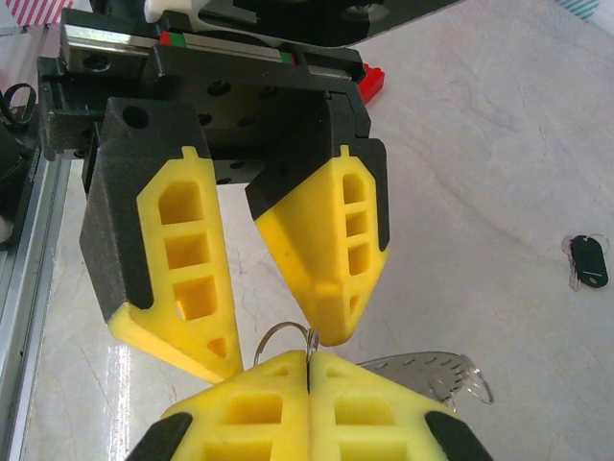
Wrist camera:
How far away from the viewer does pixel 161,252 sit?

8.6 cm

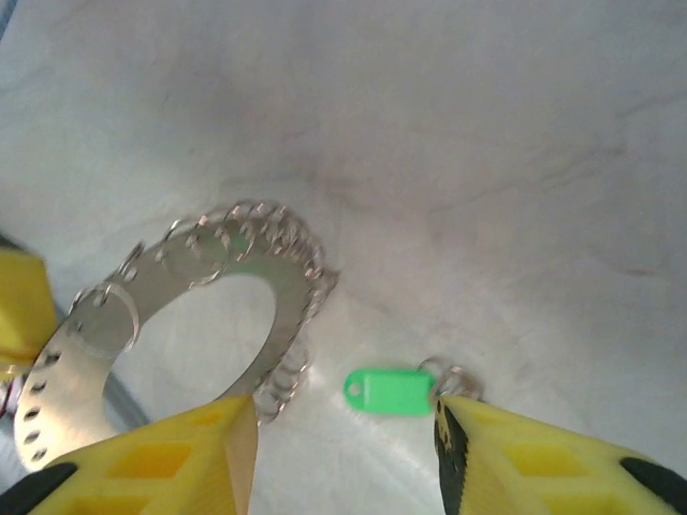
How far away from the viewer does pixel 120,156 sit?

35.2 cm

